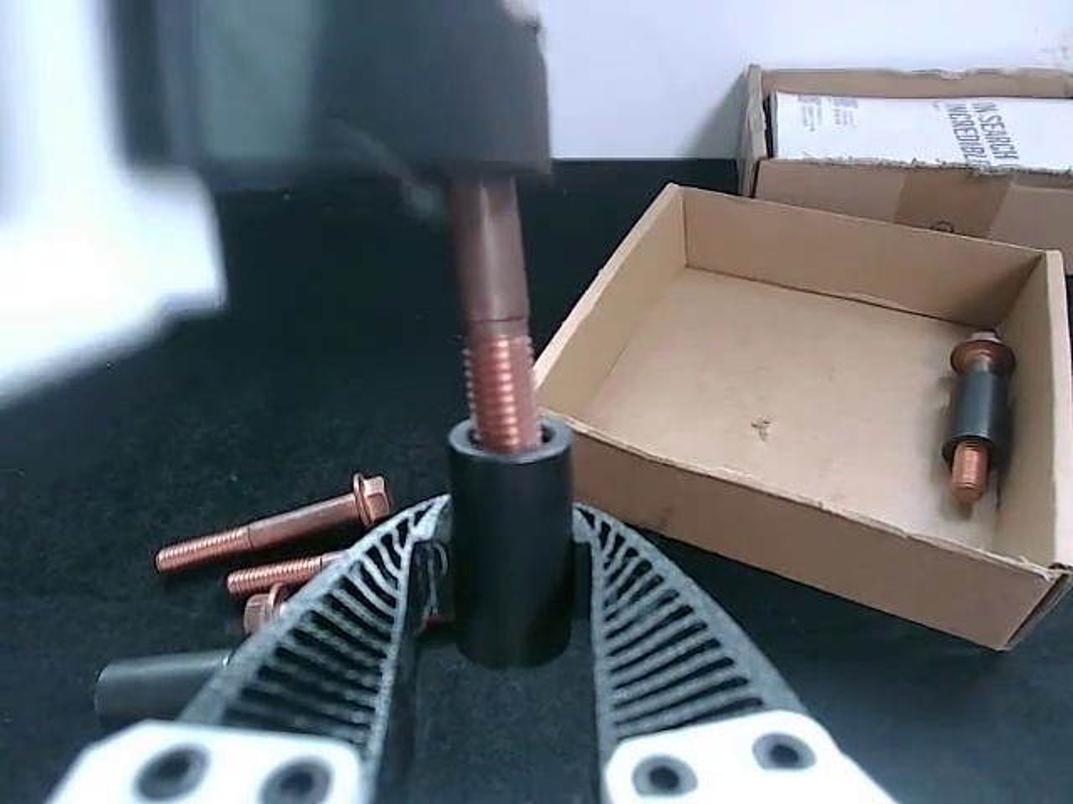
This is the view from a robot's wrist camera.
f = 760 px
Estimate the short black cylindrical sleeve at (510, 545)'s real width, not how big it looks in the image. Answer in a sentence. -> The physical width of the short black cylindrical sleeve at (510, 545) comes out to 18 mm.
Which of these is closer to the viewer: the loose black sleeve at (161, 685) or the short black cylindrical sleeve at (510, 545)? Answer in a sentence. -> Weighing the loose black sleeve at (161, 685) against the short black cylindrical sleeve at (510, 545) for camera distance, the nearer is the short black cylindrical sleeve.
